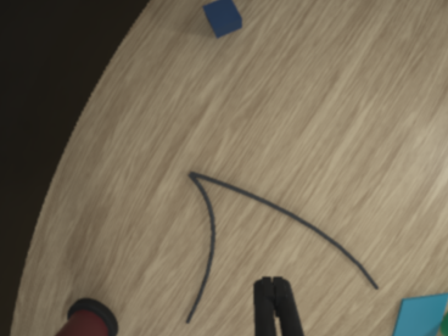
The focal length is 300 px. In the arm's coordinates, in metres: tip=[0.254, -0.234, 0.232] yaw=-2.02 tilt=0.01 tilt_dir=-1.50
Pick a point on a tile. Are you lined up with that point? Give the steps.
Tile: at (419, 319)
Where the gripper would land: (257, 203)
Offset right in the picture ≈ 0.278 m
Offset up in the picture ≈ -0.198 m
Picture right, in the arm's axes = (cos(yaw), sin(yaw)) = (cos(-2.02), sin(-2.02)) = (-0.434, -0.901)
Picture up, in the arm's axes = (-sin(yaw), cos(yaw)) = (0.901, -0.434)
Move = offset right × picture right + offset up × picture up = 0.278 × (-0.434, -0.901) + (-0.198) × (0.901, -0.434) = (-0.299, -0.165) m
New position = tip + move = (0.254, -0.234) + (-0.299, -0.165) = (-0.045, -0.399) m
Length of the move = √((-0.299)² + (-0.165)²) = 0.342 m
Lined up (within 0.02 m)? 0.342 ≥ 0.02, so no
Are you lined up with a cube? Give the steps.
Cube: at (223, 16)
Where the gripper would land: (257, 203)
Offset right in the picture ≈ -0.042 m
Offset up in the picture ≈ 0.231 m
Picture right, in the arm's axes = (cos(yaw), sin(yaw)) = (cos(-2.02), sin(-2.02)) = (-0.434, -0.901)
Picture up, in the arm's axes = (-sin(yaw), cos(yaw)) = (0.901, -0.434)
Move = offset right × picture right + offset up × picture up = -0.042 × (-0.434, -0.901) + 0.231 × (0.901, -0.434) = (0.226, -0.062) m
New position = tip + move = (0.254, -0.234) + (0.226, -0.062) = (0.480, -0.296) m
Length of the move = √(0.226² + (-0.062)²) = 0.234 m
Lined up (within 0.02 m)? 0.234 ≥ 0.02, so no
